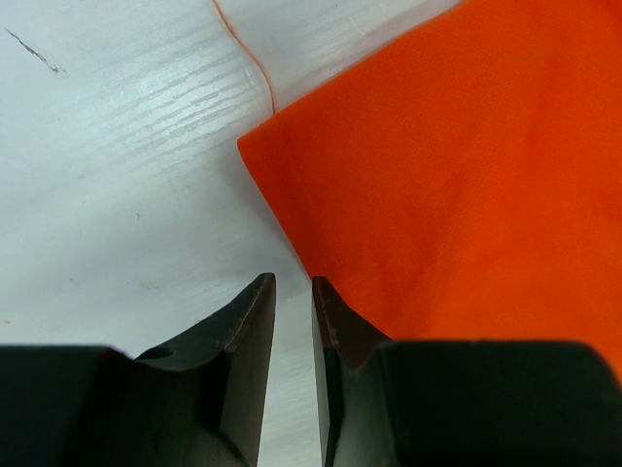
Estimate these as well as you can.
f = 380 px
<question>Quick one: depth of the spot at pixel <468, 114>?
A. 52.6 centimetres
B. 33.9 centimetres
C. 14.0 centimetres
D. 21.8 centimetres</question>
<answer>C</answer>
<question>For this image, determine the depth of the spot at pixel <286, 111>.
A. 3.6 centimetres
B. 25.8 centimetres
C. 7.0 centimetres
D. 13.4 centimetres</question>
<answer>D</answer>
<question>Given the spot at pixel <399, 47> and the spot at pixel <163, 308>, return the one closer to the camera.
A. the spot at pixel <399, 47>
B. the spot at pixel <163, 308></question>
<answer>A</answer>
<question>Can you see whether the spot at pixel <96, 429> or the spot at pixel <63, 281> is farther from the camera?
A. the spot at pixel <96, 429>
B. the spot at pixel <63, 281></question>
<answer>B</answer>
